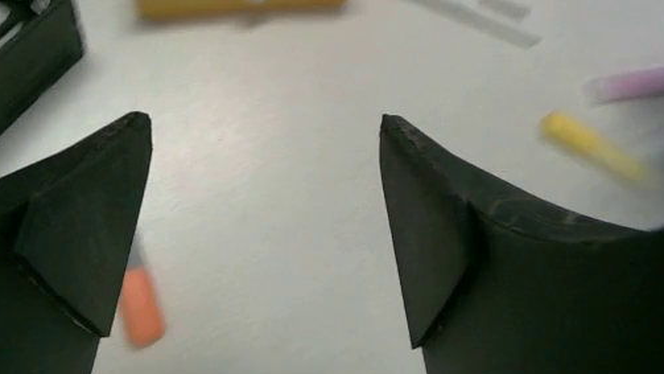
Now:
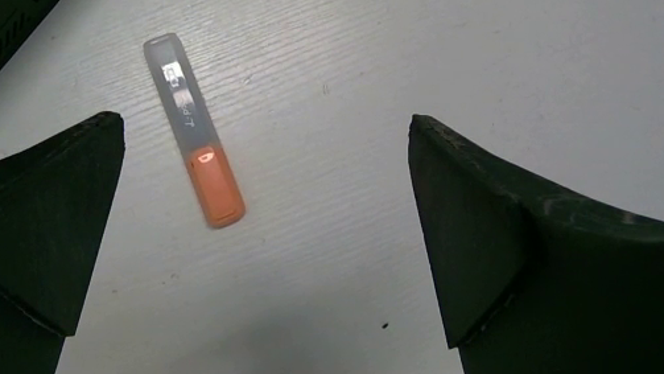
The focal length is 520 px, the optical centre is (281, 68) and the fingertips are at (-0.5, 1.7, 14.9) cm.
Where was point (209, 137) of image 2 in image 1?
[139, 260]
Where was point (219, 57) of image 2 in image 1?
[154, 185]
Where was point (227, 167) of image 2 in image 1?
[153, 287]
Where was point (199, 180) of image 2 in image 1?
[128, 303]
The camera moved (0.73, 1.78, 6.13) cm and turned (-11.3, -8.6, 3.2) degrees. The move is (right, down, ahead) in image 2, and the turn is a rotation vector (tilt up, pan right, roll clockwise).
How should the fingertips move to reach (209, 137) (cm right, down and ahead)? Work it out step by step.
Same point in image 1: (139, 260)
Lens distortion: small, but the shift is too small to rely on once the turn is undone
Estimated depth ≈ 30.6 cm
Right of the camera = (x - centre x) × depth / focal length = (209 - 281) × 30.6 / 520 = -4.2 cm
Down from the camera = (y - centre y) × depth / focal length = (137 - 68) × 30.6 / 520 = 4.1 cm
From the fingertips = (right, down, depth) - fingertips = (-4.2, 4.1, 30.6) - (-0.5, 1.7, 14.9) = (-3.7, 2.4, 15.7) cm
Between the fingers? no
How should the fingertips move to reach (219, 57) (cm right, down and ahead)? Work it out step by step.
Same point in image 1: (154, 185)
Lens distortion: small
Without the rotation = (154, 185) rotated by (11.3, 8.6, -3.2) degrees = (240, 83)
Disparity in y = 83 - 57 = 26 px
Pixels from centre = 83 - 68 = 15 px
Depth = (focal length × move down - pixels from centre × move ahead) / disparity = (520 × 1.78 - 15 × 6.13) / 26 = (925.6 - 91.95) / 26 = 833.65 / 26 = 32.1 cm
Right of the camera = (x - centre x) × depth / focal length = (219 - 281) × 32.1 / 520 = -3.8 cm
Down from the camera = (y - centre y) × depth / focal length = (57 - 68) × 32.1 / 520 = -0.7 cm
From the fingertips = (right, down, depth) - fingertips = (-3.8, -0.7, 32.1) - (-0.5, 1.7, 14.9) = (-3.3, -2.4, 17.2) cm
Between the fingers? no
